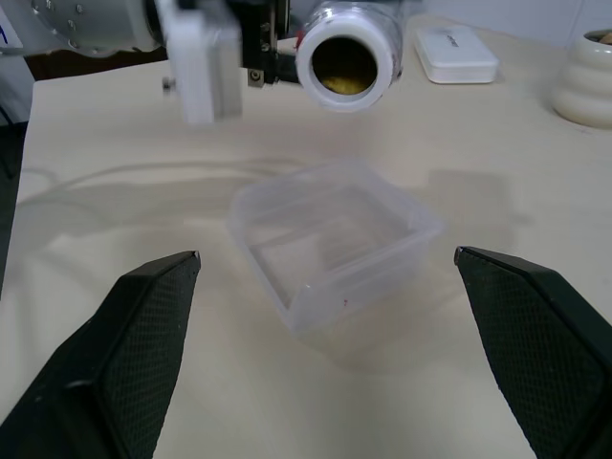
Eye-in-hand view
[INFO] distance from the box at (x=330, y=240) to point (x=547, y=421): 21.3 cm
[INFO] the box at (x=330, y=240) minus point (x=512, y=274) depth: 19.9 cm
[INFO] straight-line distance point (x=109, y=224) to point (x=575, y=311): 31.6 cm
